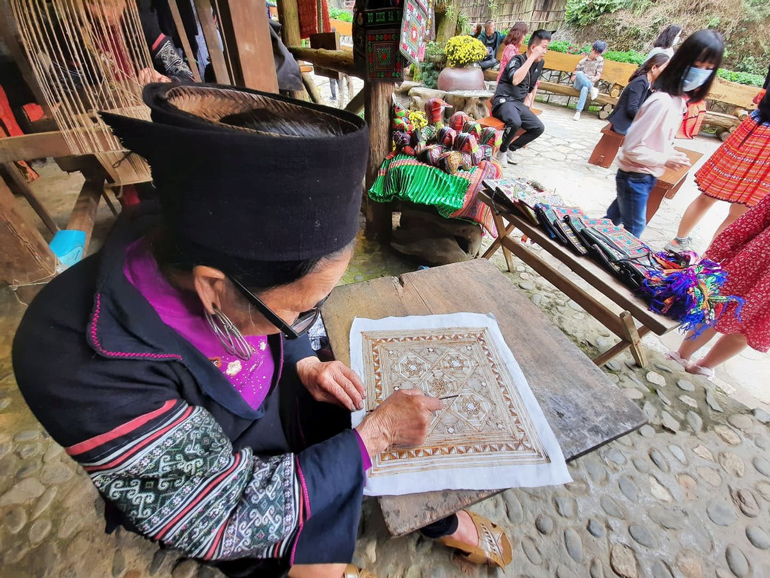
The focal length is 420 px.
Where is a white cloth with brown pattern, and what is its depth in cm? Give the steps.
Location: (469, 415)
Edges: (357, 317), (538, 485)
Size in pixels = √((538 - 357)² + (485 - 317)²) = 247 px
Actual size ≈ 42.4 cm
Distance = focal length × actual size / size in pixels = 420 × 42.4 / 247 = 72.1 cm
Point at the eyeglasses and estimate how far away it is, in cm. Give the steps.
Location: (276, 320)
Edges: (227, 276), (312, 326)
Size in pixels = √((312 - 227)² + (326 - 276)²) = 99 px
Actual size ≈ 14.1 cm
Distance = focal length × actual size / size in pixels = 420 × 14.1 / 99 = 59.8 cm
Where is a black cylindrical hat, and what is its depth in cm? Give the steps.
Location: (251, 169)
Edges: (104, 118), (358, 203)
Size in pixels = √((358 - 104)² + (203 - 118)²) = 268 px
Actual size ≈ 30.5 cm
Distance = focal length × actual size / size in pixels = 420 × 30.5 / 268 = 47.8 cm
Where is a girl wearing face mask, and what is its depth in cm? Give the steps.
Location: (662, 126)
Edges: (616, 223), (708, 29)
Size in pixels = √((708 - 616)² + (223 - 29)²) = 215 px
Actual size ≈ 84.4 cm
Distance = focal length × actual size / size in pixels = 420 × 84.4 / 215 = 164.9 cm
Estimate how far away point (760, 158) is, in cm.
166.8
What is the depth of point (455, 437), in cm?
66.8
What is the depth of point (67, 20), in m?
0.916
